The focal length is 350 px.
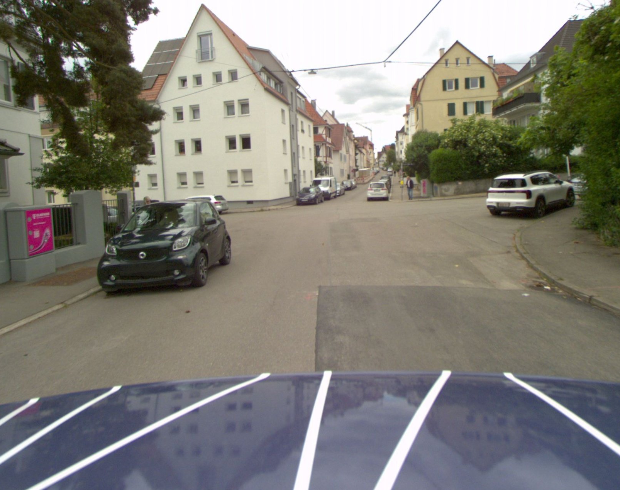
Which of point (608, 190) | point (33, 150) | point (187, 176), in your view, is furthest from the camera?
point (187, 176)

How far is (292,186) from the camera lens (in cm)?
3398

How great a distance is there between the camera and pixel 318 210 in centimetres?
2322

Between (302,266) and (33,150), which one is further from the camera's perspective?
(33,150)

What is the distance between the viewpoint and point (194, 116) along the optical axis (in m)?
29.4

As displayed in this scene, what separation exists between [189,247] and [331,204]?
22296 mm

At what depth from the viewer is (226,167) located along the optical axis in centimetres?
2885

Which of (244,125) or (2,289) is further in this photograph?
(244,125)

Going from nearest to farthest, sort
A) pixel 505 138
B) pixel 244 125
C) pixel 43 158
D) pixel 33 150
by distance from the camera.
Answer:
pixel 43 158, pixel 33 150, pixel 505 138, pixel 244 125

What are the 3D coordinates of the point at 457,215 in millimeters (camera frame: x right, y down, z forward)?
(6460, -1283, 14948)

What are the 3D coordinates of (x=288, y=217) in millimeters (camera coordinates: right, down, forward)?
(-1160, -1582, 19653)

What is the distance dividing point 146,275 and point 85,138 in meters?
11.3

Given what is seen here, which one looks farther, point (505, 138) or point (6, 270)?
point (505, 138)

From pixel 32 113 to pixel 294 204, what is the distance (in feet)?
61.3

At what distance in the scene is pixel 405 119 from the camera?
216 ft

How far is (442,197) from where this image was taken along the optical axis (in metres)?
25.9

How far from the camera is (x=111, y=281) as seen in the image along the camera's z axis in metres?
5.90

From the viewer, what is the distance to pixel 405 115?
217 ft

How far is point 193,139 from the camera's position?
29449 millimetres

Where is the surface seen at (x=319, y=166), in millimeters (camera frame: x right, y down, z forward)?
(1304, -10368, 45321)

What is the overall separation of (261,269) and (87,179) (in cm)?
881

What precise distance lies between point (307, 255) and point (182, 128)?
2508 cm

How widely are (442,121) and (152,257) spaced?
44377 millimetres
